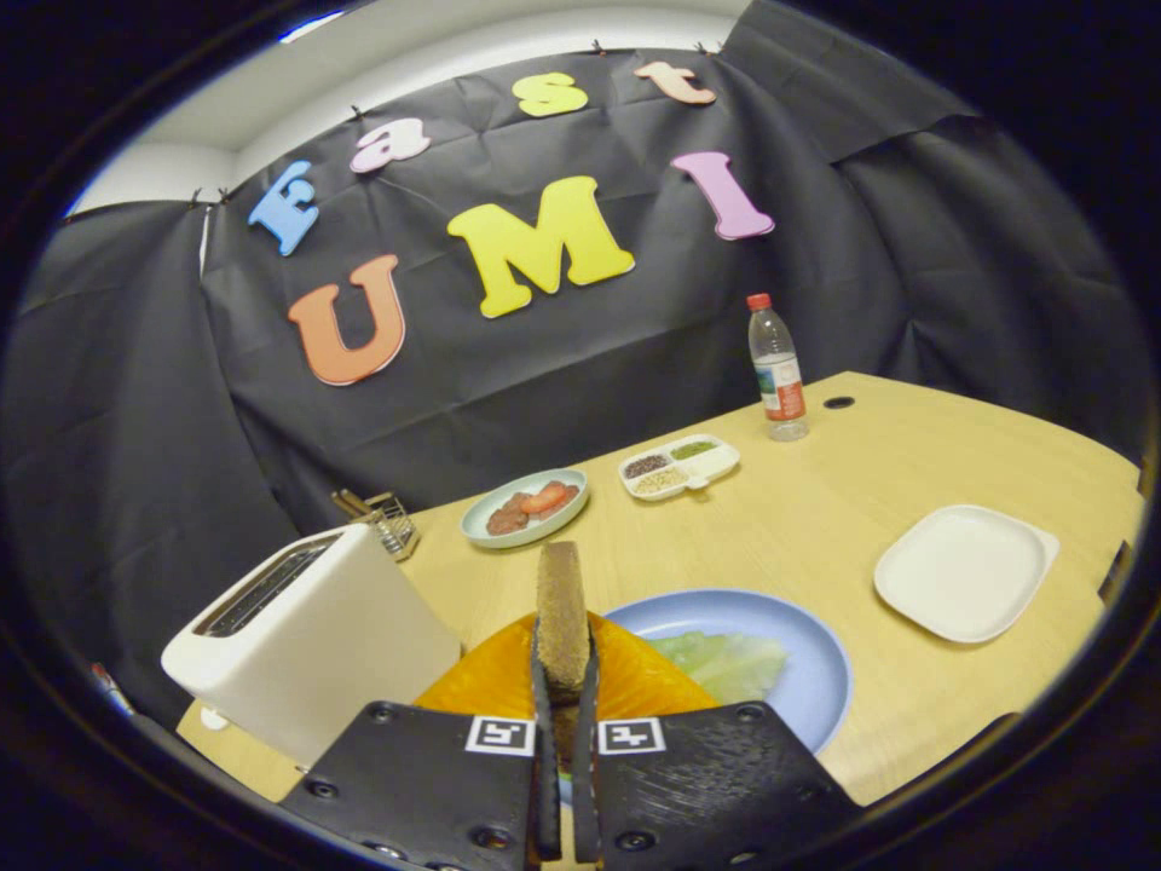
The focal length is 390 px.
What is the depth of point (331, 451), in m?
0.816
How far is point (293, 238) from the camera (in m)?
0.688
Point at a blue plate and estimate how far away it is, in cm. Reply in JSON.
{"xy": [813, 691], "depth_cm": 13.8}
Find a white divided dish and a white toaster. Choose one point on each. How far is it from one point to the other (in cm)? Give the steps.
White divided dish: at (710, 463), depth ≈ 51.7 cm
White toaster: at (318, 639), depth ≈ 14.7 cm
Offset in the image plane ≈ 33.3 cm
Depth offset = 51.7 − 14.7 = 37.0 cm
Total distance = √(offset in the image plane² + depth offset²) = √(33.3² + 37.0²) = 49.8 cm
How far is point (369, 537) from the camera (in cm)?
24.3
